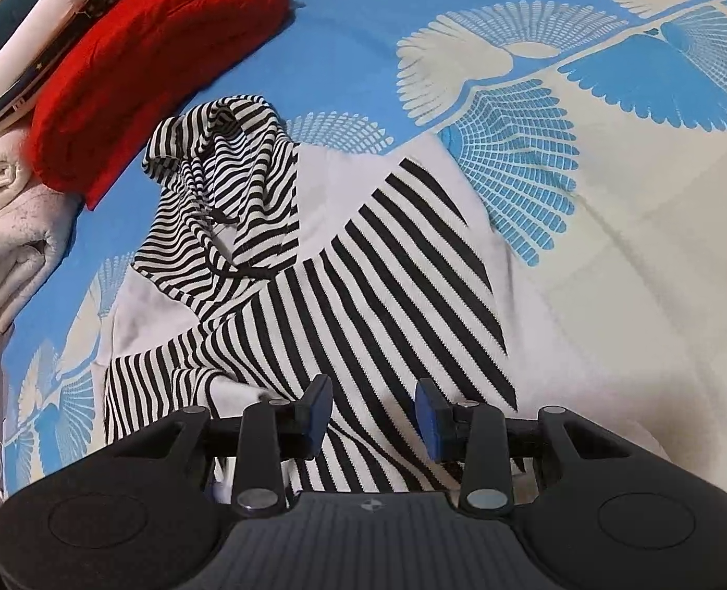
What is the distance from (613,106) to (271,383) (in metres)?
0.345

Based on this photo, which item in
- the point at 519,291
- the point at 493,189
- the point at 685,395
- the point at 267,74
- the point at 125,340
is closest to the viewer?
the point at 685,395

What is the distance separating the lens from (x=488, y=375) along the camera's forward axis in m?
0.207

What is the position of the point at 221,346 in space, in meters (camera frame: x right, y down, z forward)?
(-0.118, 0.042, 0.308)

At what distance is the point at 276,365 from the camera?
27.9 cm

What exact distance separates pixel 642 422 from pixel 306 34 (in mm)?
641

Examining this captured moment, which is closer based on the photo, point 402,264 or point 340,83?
point 402,264

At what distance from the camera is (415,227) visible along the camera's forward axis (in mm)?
252

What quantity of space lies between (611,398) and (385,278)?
159 millimetres

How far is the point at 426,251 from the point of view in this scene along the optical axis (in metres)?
0.243

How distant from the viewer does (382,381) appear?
237 mm

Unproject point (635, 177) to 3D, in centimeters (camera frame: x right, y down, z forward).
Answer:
(18.6, -8.1, 21.2)

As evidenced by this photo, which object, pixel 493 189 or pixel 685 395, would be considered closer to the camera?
pixel 685 395

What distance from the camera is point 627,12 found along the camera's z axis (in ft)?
0.855

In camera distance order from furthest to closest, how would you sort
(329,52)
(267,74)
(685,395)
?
(267,74)
(329,52)
(685,395)

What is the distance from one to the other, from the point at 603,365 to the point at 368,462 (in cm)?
14.6

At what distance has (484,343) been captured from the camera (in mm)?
213

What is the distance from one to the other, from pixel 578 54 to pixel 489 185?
178 mm

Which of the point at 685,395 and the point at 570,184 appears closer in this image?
the point at 685,395

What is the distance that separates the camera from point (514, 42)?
310 millimetres

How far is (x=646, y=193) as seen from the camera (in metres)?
0.204

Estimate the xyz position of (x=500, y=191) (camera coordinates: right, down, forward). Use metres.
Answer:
(0.098, -0.075, 0.262)

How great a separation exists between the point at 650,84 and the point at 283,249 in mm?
356
